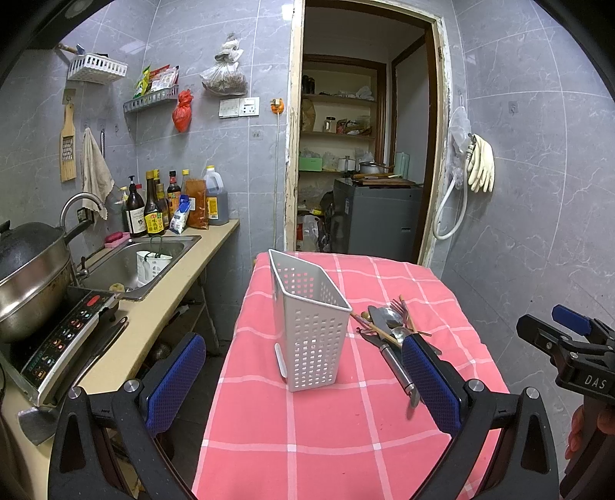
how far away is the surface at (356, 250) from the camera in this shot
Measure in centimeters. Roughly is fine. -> 151 cm from the camera.
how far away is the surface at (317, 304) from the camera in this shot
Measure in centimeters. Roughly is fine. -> 23 cm from the camera.
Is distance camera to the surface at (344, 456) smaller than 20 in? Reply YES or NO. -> YES
